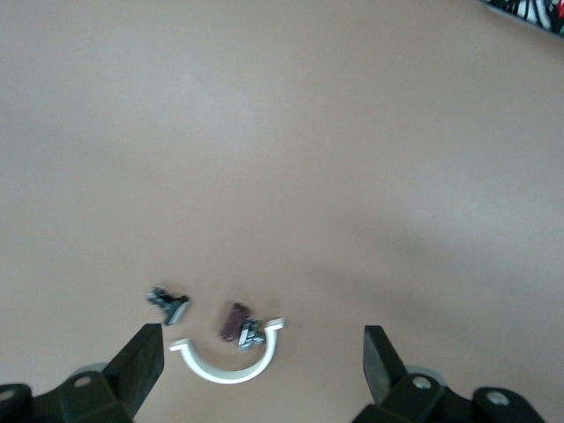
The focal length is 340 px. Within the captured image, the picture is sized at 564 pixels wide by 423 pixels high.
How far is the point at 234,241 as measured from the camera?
22.51 inches

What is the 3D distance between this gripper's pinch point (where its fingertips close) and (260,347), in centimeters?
47.0

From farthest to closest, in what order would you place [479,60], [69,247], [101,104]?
1. [69,247]
2. [101,104]
3. [479,60]

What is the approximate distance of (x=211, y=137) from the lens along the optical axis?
545 mm

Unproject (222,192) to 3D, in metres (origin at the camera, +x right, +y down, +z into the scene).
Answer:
(-0.102, -0.037, 0.559)

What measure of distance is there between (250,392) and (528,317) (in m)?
0.497

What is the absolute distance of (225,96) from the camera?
534mm

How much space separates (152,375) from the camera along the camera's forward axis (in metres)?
0.140

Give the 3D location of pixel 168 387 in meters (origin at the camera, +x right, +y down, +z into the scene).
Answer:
(-0.213, 0.316, 0.623)

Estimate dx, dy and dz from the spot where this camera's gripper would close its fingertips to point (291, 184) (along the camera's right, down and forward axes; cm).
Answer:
(2.1, -11.2, 38.8)

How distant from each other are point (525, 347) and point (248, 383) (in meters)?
0.486

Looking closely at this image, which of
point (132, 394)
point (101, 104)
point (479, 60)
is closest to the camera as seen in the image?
point (132, 394)

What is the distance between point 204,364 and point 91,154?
1.341 feet

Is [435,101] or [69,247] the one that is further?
[69,247]

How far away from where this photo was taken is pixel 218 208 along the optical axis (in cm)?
56.4

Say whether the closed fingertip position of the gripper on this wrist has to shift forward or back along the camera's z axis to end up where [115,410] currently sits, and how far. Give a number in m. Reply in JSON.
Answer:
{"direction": "back", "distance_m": 0.077}

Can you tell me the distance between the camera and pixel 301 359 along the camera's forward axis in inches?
23.67

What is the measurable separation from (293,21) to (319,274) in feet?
1.308

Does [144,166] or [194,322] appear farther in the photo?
[194,322]

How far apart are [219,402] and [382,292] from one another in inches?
14.10

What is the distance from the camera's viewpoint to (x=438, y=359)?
0.590m

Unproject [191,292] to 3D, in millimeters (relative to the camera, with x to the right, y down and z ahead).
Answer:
(-161, 133, 590)

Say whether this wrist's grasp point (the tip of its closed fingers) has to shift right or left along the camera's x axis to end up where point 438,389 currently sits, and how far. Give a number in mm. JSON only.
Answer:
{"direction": "right", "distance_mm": 56}

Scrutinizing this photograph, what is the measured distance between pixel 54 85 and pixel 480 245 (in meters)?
0.736

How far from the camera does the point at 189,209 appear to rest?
566 mm

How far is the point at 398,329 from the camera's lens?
584 millimetres

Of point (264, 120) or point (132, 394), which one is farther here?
point (264, 120)
